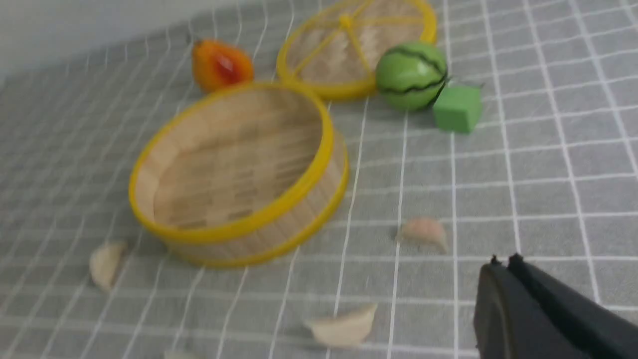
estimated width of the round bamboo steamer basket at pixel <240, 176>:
19.5 cm.
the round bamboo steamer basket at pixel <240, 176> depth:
47.9 cm.
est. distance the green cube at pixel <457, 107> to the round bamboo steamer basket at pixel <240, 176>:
23.1 cm.
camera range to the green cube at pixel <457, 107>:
43.4 cm.
